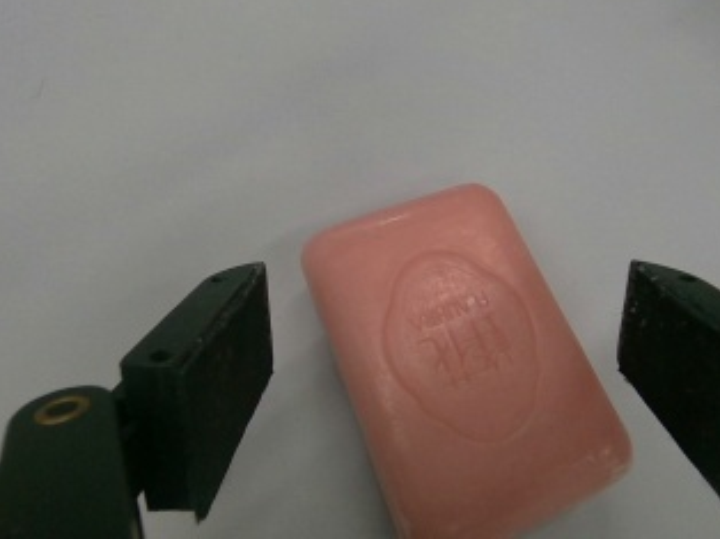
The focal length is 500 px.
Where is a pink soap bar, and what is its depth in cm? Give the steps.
Location: (496, 436)
Opposite edges: (354, 405), (570, 328)
Apparent size = √((570 − 354)² + (405 − 328)²) = 229 px
Actual size ≈ 5.0 cm
Depth = focal length × actual size ÷ apparent size = 500 × 5.0 ÷ 229 = 10.9 cm
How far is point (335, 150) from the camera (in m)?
0.158
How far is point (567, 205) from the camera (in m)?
0.154
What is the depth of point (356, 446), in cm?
12.5
